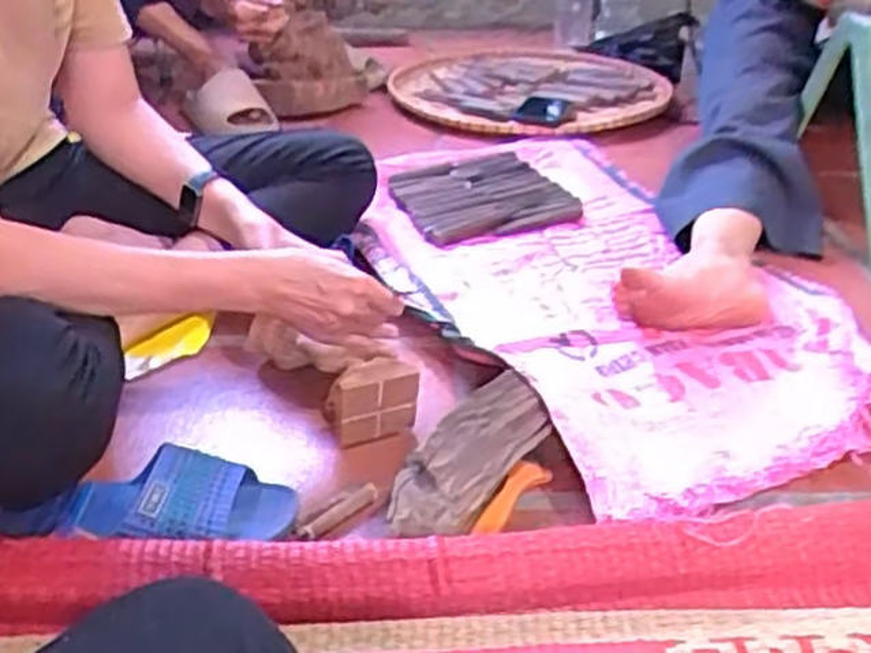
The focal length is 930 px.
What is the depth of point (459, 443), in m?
0.721
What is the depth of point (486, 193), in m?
1.262
